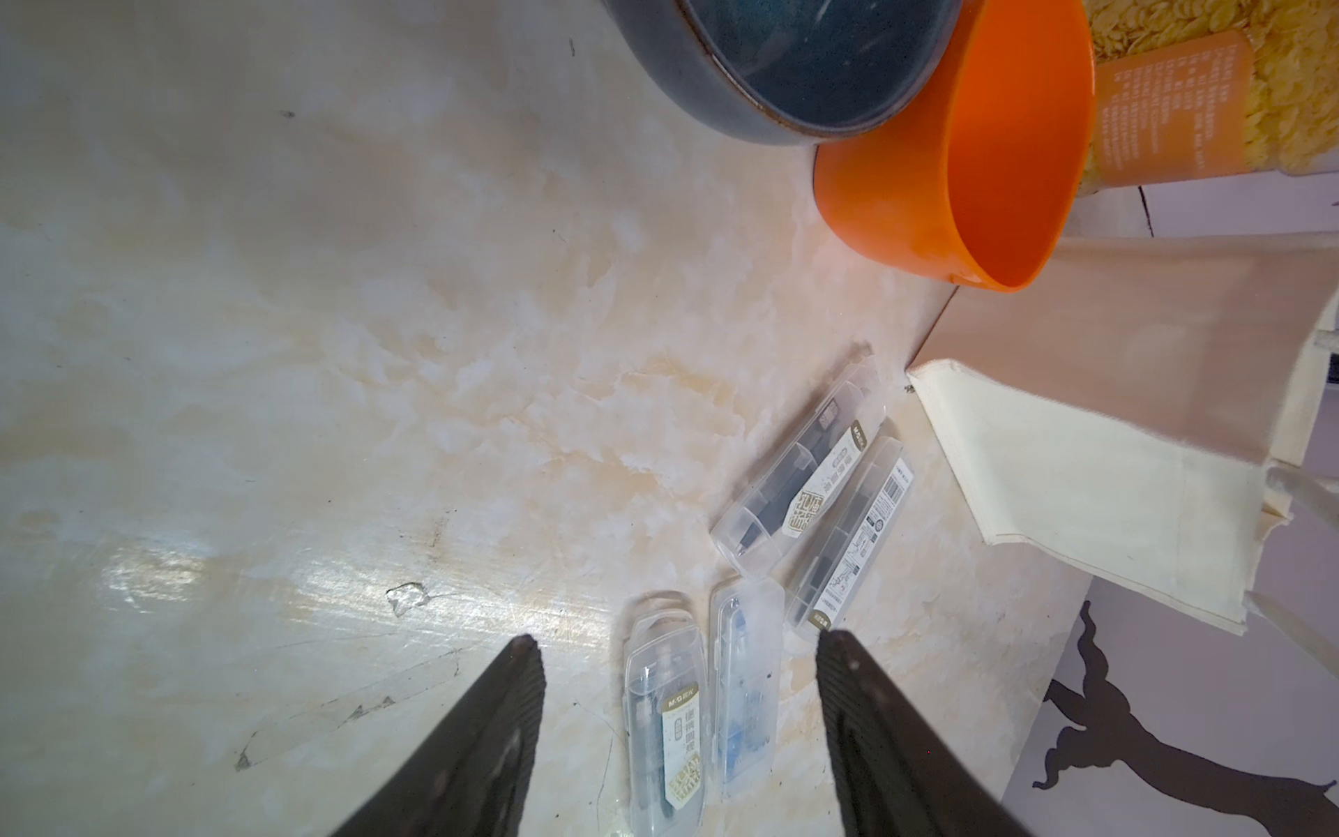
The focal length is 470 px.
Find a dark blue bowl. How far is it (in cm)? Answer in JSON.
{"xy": [727, 65], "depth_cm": 12.3}
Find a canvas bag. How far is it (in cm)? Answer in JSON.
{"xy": [1123, 390], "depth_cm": 22.9}
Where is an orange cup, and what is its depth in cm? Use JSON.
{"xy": [946, 193], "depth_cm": 16.9}
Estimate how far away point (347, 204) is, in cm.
14.0
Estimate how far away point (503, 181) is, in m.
0.161
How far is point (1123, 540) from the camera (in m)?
0.307
